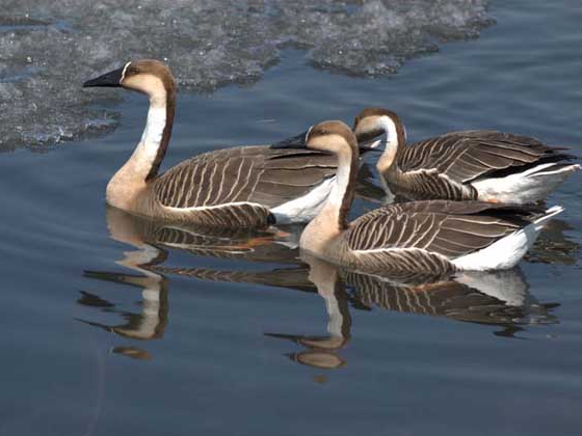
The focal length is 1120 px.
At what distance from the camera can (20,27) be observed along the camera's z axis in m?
14.1

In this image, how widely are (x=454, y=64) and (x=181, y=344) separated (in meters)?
7.28

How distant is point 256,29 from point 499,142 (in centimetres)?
474

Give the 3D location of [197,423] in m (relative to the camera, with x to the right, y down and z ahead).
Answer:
(-0.55, 1.21, 6.57)

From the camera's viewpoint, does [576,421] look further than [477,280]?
No

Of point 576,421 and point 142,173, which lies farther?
point 142,173

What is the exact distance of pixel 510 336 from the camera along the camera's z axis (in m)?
7.77

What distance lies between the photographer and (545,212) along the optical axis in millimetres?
8800

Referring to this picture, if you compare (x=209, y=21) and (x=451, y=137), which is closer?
(x=451, y=137)

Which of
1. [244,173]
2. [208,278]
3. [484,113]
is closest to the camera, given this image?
[208,278]

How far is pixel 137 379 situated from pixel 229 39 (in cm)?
776

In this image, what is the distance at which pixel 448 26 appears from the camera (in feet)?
48.3

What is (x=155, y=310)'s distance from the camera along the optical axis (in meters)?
8.07

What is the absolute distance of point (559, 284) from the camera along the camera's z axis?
343 inches

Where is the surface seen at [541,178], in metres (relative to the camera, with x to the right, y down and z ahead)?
(2.36, -0.38, 10.48)

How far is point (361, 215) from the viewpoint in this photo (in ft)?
35.0

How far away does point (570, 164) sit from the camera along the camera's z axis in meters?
10.4

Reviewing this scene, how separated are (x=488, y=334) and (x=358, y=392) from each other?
1332mm

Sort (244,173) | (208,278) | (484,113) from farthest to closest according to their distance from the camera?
(484,113)
(244,173)
(208,278)

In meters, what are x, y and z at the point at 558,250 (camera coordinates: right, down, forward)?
(2.28, 0.28, 9.50)

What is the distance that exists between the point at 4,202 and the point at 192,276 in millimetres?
2106

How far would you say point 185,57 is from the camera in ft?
44.2

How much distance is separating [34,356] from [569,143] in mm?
6621
